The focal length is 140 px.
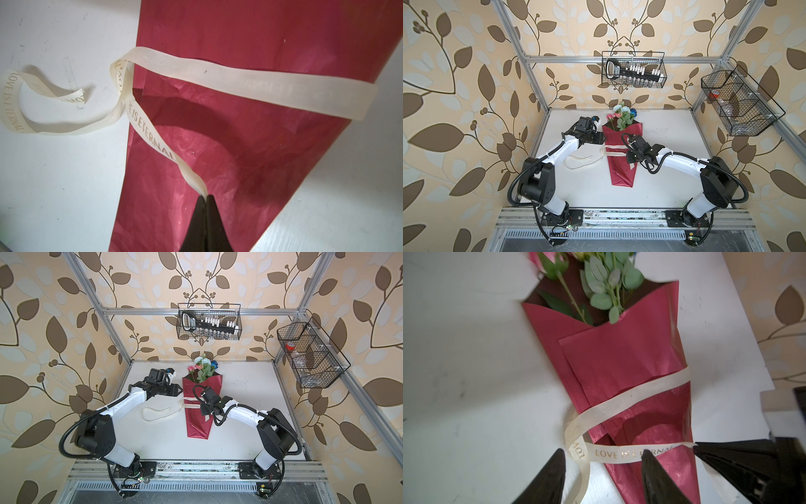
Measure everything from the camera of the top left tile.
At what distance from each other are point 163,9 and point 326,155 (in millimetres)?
230

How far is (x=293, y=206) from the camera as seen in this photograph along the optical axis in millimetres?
145

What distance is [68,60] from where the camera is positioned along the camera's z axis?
224mm

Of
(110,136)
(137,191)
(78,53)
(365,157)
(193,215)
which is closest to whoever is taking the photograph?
(193,215)

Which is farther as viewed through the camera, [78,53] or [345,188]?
[78,53]

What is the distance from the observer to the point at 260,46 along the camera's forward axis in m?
0.128

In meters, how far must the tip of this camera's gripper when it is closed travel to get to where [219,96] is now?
0.090

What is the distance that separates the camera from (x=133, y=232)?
177 mm

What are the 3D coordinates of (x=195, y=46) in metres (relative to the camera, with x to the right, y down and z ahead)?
(-0.011, -0.076, 0.150)

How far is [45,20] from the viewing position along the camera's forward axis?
0.786 ft

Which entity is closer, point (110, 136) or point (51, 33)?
point (110, 136)

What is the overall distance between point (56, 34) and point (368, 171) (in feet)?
1.474

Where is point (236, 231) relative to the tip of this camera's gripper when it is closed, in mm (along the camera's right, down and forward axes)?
(33, 58, 56)

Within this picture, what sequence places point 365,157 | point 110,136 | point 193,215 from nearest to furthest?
point 193,215
point 365,157
point 110,136

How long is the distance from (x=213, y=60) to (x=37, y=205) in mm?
343

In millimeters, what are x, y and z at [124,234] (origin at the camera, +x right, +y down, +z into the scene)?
(-106, 135, 183)

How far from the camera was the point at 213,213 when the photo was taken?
0.075 metres

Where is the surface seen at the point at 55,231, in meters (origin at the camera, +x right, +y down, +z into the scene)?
(-0.233, 0.156, 0.217)

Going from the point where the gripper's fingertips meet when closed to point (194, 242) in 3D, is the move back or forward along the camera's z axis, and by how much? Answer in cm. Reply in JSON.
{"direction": "back", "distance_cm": 3.6}

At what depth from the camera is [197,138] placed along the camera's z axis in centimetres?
14.9

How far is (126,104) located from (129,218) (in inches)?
5.33

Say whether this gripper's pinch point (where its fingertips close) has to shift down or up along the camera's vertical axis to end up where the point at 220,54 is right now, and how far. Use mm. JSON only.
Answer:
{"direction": "up", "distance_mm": 114}

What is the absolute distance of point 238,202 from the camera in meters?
0.147

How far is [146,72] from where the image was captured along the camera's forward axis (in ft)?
0.575

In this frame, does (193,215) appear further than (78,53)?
No

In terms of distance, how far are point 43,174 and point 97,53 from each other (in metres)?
0.202

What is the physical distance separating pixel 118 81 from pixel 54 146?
15.2 centimetres
